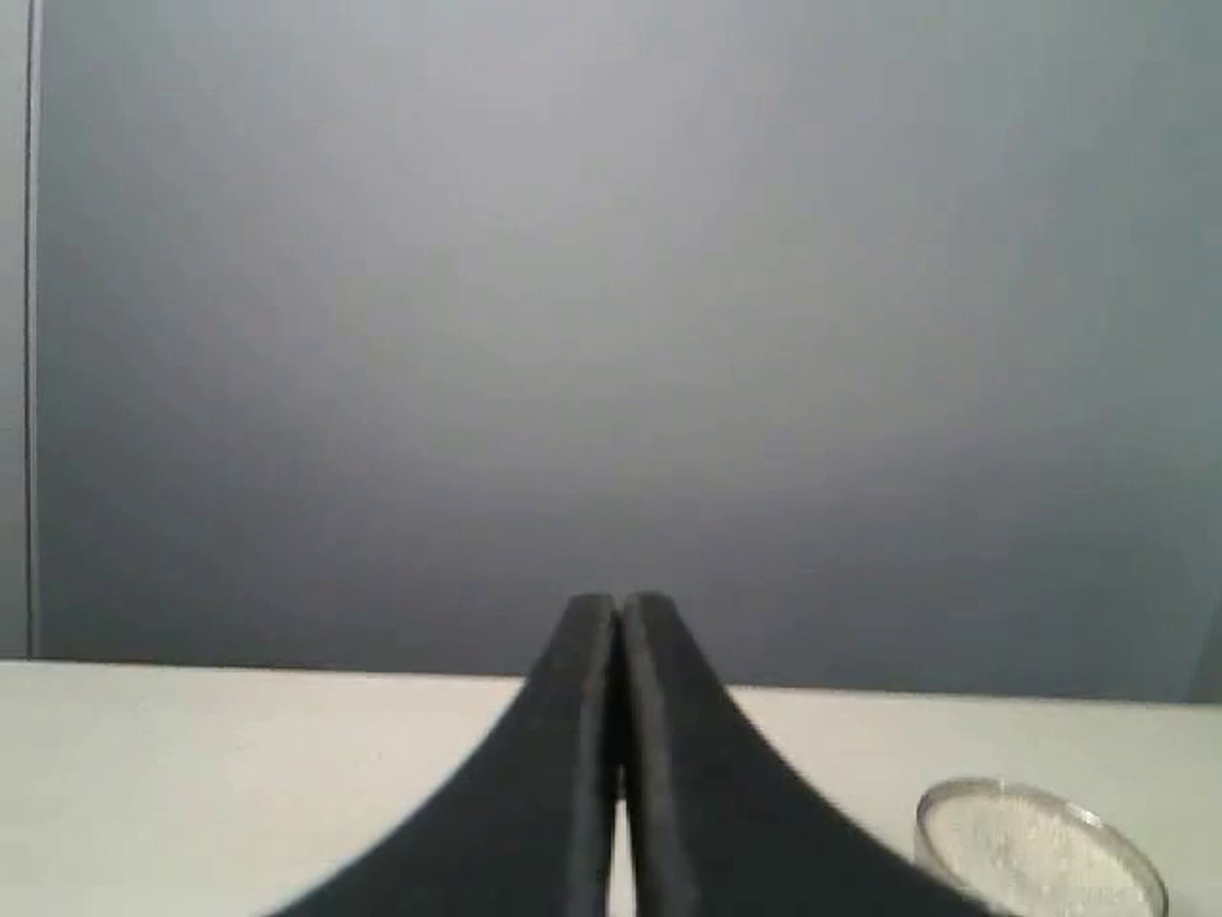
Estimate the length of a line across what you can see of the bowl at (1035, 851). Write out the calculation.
Actual span ≈ 14.0 cm
Opposite edges: (917, 847), (1135, 847)
Span in pixels = 1135 - 917 = 218 px
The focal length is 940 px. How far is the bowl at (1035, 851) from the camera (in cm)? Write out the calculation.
Depth = focal length × actual span / span in pixels = 940 × 14.0 / 218 = 60.4 cm
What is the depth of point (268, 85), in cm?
88.5
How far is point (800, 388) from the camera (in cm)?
100.6
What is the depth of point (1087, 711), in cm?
88.9
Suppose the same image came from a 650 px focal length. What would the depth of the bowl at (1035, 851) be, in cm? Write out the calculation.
Depth = focal length × actual span / span in pixels = 650 × 14.0 / 218 = 41.7 cm
